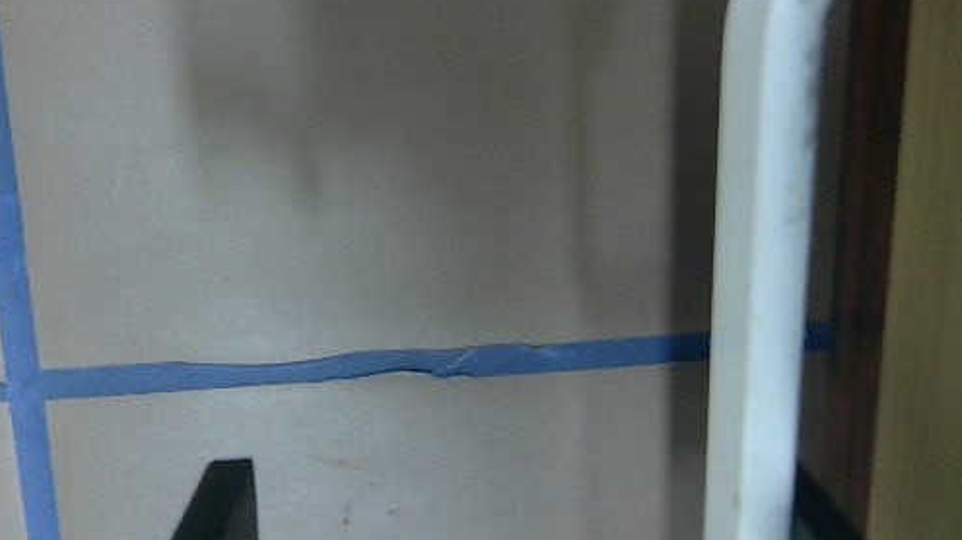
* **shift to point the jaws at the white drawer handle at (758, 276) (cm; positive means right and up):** (4.1, 4.1)
